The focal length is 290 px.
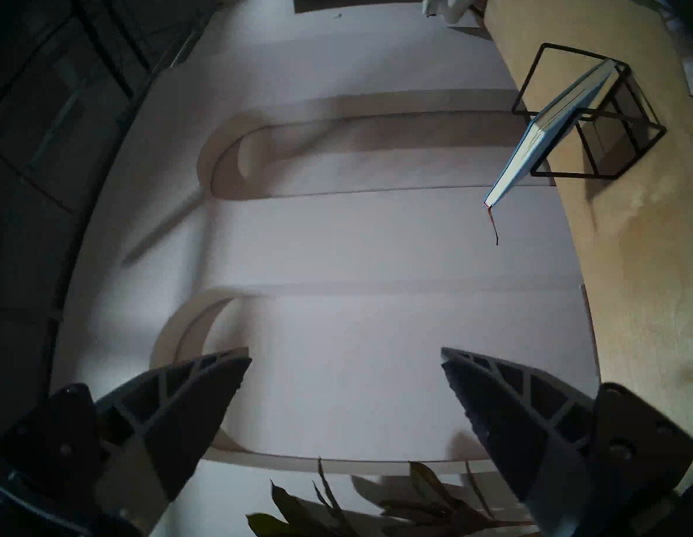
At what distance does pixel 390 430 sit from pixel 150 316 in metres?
1.305

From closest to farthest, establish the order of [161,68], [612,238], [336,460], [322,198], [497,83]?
1. [612,238]
2. [336,460]
3. [322,198]
4. [497,83]
5. [161,68]

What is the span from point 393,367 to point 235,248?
994 millimetres

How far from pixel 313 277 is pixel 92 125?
3.714 m

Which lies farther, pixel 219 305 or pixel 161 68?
pixel 161 68

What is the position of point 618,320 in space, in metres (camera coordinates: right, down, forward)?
(0.381, 0.072, 0.335)

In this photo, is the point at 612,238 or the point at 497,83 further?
the point at 497,83

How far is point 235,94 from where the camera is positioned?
1948mm

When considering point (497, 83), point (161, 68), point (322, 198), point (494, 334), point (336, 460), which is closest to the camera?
point (336, 460)

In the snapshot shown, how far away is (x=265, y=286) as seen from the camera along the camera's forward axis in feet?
4.548

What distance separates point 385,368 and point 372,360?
0.074 meters

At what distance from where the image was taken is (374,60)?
190.0 cm

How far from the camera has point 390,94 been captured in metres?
1.771

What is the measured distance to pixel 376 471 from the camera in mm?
1055

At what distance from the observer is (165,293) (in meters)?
1.409

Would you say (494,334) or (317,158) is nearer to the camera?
(494,334)

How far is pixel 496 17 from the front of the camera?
1.976 feet

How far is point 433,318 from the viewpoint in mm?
1386

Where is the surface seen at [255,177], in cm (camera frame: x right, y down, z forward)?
(-60.7, -60.4, 186.4)

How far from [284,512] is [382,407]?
621mm

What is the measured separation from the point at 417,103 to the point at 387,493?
7.094 ft

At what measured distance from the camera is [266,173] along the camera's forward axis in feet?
6.128

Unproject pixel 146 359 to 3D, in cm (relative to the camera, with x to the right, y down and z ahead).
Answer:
(-98.5, 44.5, 129.1)
